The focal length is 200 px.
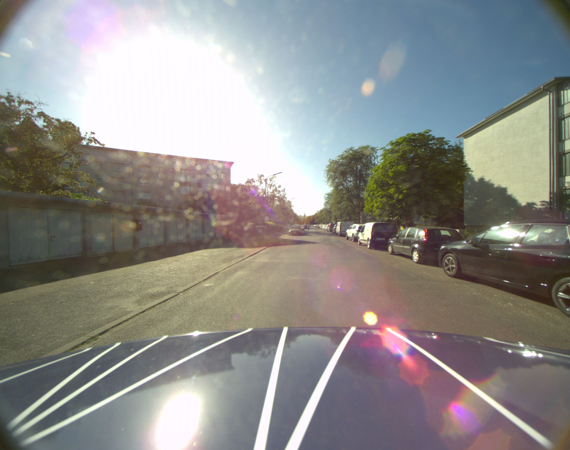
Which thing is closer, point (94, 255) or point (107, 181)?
point (94, 255)

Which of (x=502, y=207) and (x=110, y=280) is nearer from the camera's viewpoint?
(x=110, y=280)

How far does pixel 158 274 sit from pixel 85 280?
1966mm

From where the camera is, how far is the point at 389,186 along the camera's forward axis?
66.3 feet

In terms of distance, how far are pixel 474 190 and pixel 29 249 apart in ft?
117

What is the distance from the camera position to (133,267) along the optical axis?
27.3 ft

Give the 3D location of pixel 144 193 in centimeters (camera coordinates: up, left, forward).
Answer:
(676, 2817, 3976)

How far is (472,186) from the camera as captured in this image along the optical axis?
23.3m

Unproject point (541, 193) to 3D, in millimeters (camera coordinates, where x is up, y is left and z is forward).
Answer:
(2742, -20777, 16314)

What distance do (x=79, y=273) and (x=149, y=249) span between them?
21.3ft

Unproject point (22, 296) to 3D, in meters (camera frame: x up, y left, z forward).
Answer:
(-1.71, 6.52, 4.96)

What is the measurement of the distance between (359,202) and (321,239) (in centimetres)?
2992

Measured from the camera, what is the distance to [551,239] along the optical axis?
4.51 meters

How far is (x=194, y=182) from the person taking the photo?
4344cm

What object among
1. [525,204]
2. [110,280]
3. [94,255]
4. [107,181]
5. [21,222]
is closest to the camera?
[110,280]

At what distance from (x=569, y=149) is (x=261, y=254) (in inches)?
928

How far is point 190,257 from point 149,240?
18.1 ft

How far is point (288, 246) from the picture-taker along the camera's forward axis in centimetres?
1656

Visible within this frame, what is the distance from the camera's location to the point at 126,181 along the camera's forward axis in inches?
1512

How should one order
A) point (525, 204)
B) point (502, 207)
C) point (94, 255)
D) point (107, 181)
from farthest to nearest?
point (107, 181) → point (502, 207) → point (525, 204) → point (94, 255)

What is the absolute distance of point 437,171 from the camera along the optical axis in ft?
56.6

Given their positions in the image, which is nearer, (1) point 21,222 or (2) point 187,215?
(1) point 21,222

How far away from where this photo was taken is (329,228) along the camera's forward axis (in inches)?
1617
